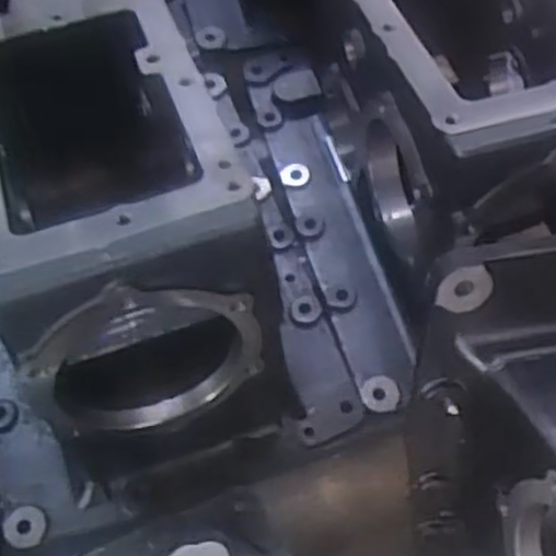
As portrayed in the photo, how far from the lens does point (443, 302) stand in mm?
444

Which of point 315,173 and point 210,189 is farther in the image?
point 315,173

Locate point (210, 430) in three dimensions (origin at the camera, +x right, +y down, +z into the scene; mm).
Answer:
(-51, 116, 637)

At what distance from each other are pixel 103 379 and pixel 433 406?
0.350 m

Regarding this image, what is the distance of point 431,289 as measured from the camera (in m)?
0.446

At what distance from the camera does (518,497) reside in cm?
45.2

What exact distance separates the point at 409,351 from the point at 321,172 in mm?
192

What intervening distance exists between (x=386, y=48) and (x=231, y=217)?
0.184 meters

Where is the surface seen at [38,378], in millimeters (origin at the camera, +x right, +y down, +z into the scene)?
(-142, 60, 503)

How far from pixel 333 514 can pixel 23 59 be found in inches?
18.65

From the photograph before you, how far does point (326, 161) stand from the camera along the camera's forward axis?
0.779 meters

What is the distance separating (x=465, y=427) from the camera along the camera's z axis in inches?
19.86

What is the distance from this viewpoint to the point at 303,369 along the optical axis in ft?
2.206

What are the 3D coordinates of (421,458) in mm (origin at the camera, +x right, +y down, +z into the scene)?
(91, 114, 527)

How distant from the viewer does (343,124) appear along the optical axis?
0.752 metres

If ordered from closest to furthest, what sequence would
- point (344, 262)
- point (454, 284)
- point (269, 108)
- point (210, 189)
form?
point (454, 284) < point (210, 189) < point (344, 262) < point (269, 108)

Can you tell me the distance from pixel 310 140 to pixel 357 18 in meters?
0.186

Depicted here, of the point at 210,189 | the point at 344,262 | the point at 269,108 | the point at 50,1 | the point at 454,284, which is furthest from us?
the point at 269,108

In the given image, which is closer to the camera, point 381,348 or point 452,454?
point 452,454

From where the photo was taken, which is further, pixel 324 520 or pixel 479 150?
pixel 324 520

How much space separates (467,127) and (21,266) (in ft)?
0.916

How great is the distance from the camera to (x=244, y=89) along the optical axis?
31.60 inches

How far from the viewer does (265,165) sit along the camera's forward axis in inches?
30.37
